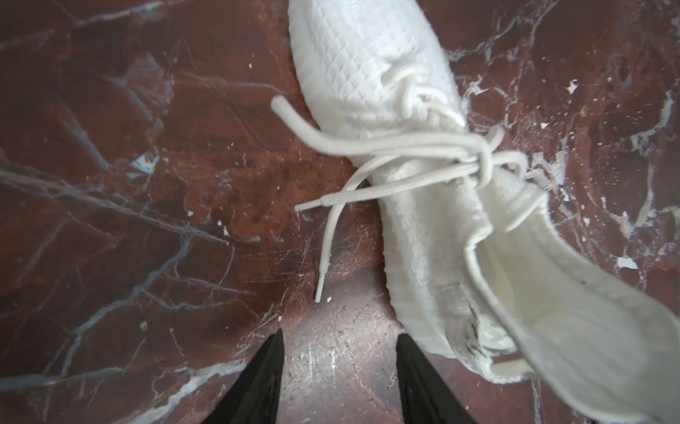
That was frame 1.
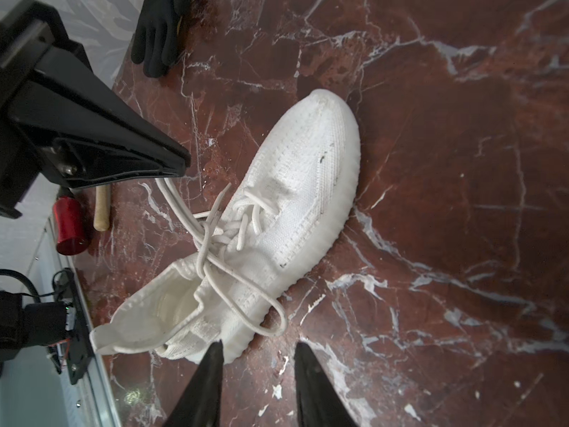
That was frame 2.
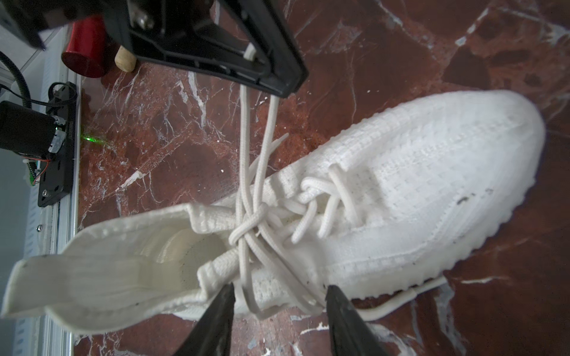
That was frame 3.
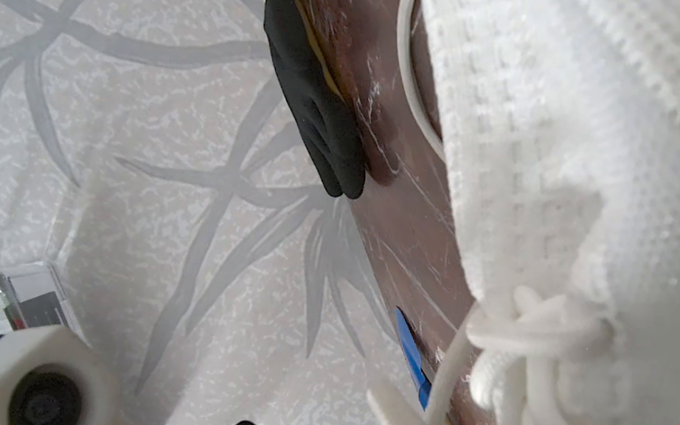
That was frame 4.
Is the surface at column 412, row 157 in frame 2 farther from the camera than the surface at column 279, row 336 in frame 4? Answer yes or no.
No

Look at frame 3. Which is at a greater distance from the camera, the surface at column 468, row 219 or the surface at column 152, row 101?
The surface at column 152, row 101

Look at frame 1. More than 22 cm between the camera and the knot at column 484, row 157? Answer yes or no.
No

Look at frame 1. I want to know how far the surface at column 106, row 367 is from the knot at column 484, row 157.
~20.0 cm

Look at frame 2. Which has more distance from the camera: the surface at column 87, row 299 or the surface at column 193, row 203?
The surface at column 87, row 299

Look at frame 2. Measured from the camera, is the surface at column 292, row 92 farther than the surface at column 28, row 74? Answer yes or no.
Yes

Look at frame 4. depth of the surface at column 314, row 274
~65.7 cm

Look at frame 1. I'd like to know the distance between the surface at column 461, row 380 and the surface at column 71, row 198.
~25.6 cm

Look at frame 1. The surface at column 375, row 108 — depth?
~11.8 cm

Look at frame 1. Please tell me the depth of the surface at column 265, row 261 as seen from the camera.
~14.1 cm

